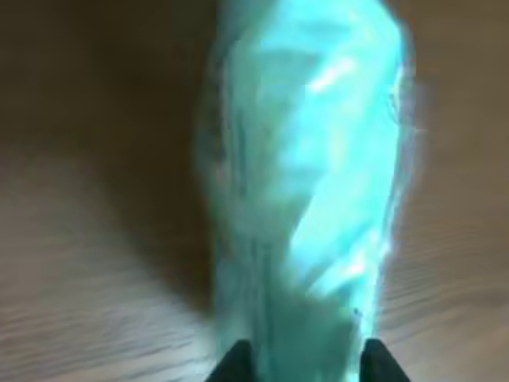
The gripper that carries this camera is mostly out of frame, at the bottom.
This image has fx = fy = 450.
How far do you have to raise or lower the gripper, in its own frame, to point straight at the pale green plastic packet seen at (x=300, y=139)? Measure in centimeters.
Shift 4.4 cm up.
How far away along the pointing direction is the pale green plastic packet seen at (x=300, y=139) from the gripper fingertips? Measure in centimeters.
1.7 cm more.
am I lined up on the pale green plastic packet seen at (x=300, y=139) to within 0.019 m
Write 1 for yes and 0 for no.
0
